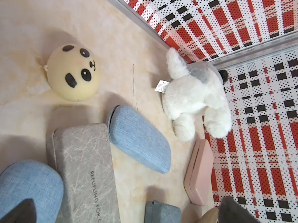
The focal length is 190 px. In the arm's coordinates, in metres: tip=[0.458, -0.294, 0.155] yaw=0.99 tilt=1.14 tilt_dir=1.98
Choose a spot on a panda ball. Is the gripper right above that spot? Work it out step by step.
Panda ball: pixel (72, 71)
Going straight down, the gripper lands at: (15, 196)
Error right in the picture ≈ 0.019 m
Error up in the picture ≈ 0.120 m
Picture right, in the arm's axes = (cos(yaw), sin(yaw)) = (cos(0.99), sin(0.99)) = (0.549, 0.836)
Picture up, in the arm's axes = (-sin(yaw), cos(yaw)) = (-0.836, 0.549)
Move = error right × picture right + error up × picture up = 0.019 × (0.549, 0.836) + 0.120 × (-0.836, 0.549) = (-0.090, 0.082) m
Goal = tip + move = (0.458, -0.294) + (-0.090, 0.082) = (0.368, -0.212) m
Distance to move = √((-0.090)² + 0.082²) = 0.122 m
Lined up (within 0.02 m)? 0.122 ≥ 0.02, so no
